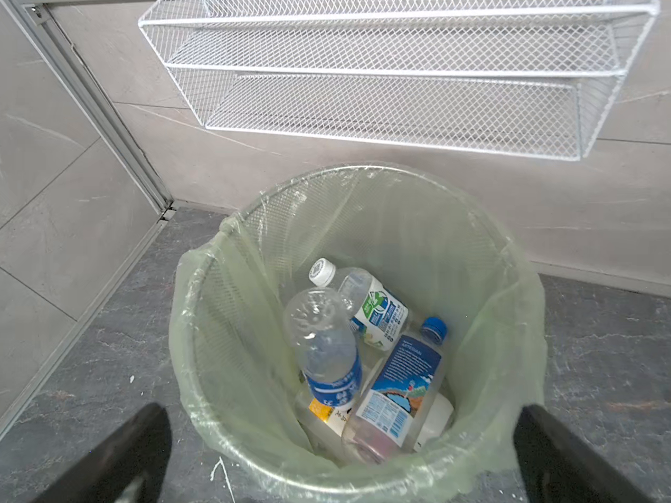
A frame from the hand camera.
The vertical direction in the picture that takes the bin located at (379, 217) to the blue label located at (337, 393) is down.
The gripper lines up with the bin located at (379, 217) by moving to the right.
